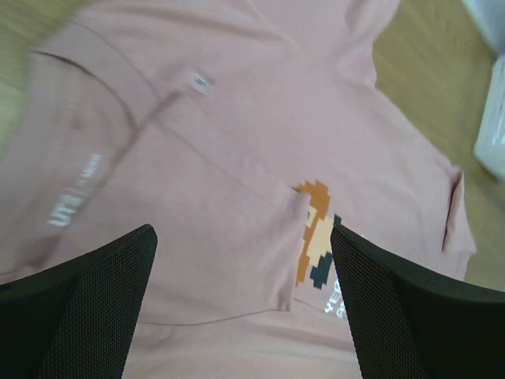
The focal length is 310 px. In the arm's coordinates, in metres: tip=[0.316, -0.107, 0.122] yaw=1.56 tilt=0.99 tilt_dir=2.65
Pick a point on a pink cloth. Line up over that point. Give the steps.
Pink cloth: pixel (229, 124)
Going straight down, the gripper lands at: (167, 213)
Error right in the picture ≈ 0.053 m
Error up in the picture ≈ 0.072 m
Picture right, in the arm's axes = (cos(yaw), sin(yaw)) = (cos(1.56), sin(1.56)) = (0.011, 1.000)
Picture up, in the arm's axes = (-sin(yaw), cos(yaw)) = (-1.000, 0.011)
Move = error right × picture right + error up × picture up = 0.053 × (0.011, 1.000) + 0.072 × (-1.000, 0.011) = (-0.071, 0.054) m
New position = tip + move = (0.316, -0.107) + (-0.071, 0.054) = (0.245, -0.053) m
Length of the move = √((-0.071)² + 0.054²) = 0.089 m
Already lined up (within 0.02 m)? 0.089 ≥ 0.02, so no
